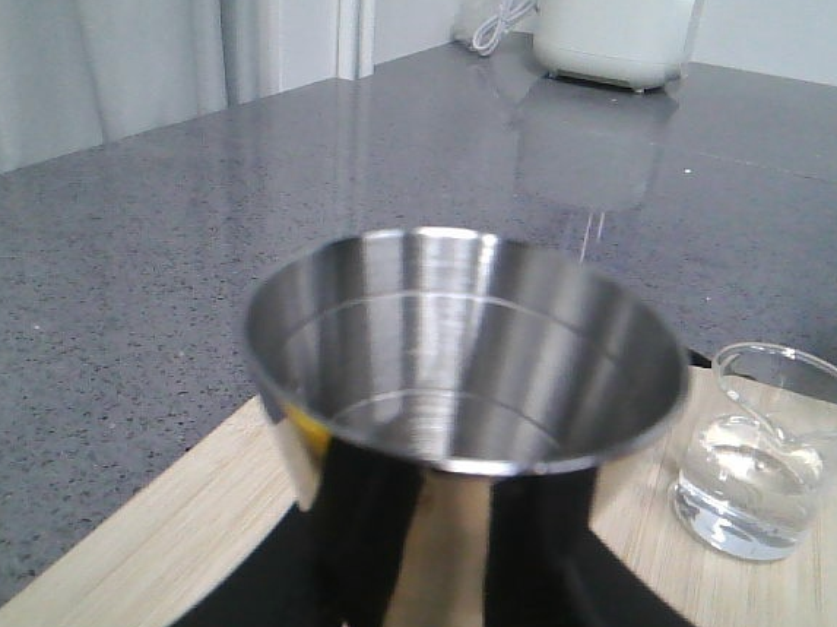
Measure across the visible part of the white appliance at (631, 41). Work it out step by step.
Actual span ~ 20.6 cm
Edges: (533, 41), (693, 41)
Span in pixels = 693 - 533 = 160 px
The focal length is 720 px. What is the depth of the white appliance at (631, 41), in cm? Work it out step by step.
Distance = focal length * actual span / span in pixels = 720 * 20.6 / 160 = 92.7 cm
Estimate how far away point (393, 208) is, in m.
0.544
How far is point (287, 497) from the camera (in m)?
0.254
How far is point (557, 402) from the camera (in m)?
0.094
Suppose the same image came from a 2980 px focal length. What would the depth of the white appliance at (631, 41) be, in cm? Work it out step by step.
Distance = focal length * actual span / span in pixels = 2980 * 20.6 / 160 = 383.7 cm
